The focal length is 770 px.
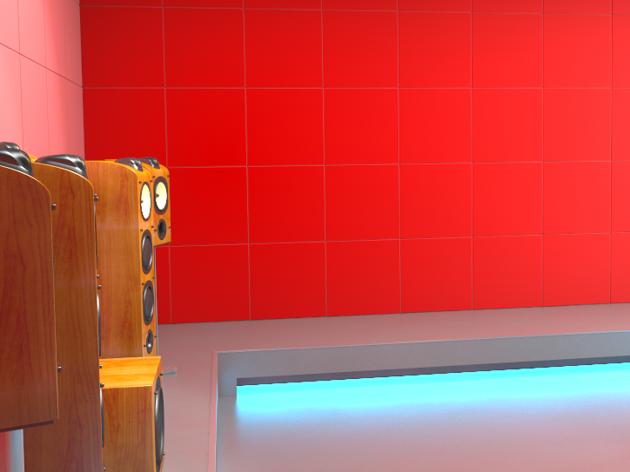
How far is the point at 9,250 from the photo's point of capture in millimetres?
1145

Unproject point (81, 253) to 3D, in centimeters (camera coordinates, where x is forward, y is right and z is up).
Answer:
(165, -49, -4)

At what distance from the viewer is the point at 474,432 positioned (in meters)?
3.62

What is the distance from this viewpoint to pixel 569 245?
5265mm

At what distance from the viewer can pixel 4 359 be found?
1156 mm

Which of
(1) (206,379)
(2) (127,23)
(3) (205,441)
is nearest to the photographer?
(3) (205,441)

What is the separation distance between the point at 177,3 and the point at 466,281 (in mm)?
2610

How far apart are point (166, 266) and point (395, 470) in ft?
7.52

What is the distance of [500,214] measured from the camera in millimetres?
5187

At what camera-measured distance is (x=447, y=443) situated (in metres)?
3.49

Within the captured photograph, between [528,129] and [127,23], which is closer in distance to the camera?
[127,23]

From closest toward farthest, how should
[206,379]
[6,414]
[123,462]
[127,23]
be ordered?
[6,414]
[123,462]
[206,379]
[127,23]

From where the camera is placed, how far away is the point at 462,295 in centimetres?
521

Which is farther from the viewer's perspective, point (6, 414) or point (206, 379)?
point (206, 379)

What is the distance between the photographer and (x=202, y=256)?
4.97 metres

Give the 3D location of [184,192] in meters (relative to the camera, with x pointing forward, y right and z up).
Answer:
(4.92, -0.82, 0.28)

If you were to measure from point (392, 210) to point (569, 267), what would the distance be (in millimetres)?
1315

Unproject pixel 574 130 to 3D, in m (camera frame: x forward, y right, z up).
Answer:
(5.19, 1.78, 0.72)

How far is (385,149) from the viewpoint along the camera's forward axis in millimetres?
5049

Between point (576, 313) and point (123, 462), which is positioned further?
point (576, 313)

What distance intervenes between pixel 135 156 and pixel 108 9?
0.91 m

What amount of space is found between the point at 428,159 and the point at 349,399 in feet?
5.78

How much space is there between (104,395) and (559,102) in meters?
3.88
